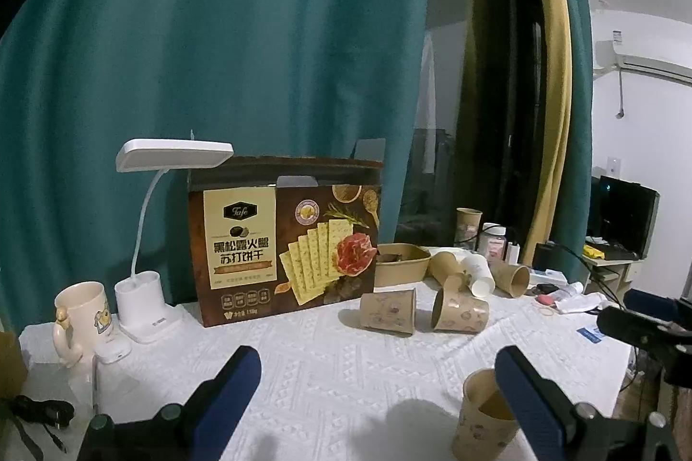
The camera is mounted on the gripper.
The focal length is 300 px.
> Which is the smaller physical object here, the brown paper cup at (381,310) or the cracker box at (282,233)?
the brown paper cup
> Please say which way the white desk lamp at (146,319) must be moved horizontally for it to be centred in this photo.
right
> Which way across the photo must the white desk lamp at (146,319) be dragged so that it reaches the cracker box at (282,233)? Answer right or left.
right
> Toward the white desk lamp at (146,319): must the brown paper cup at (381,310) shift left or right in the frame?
left
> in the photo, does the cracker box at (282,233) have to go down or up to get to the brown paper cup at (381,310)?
down
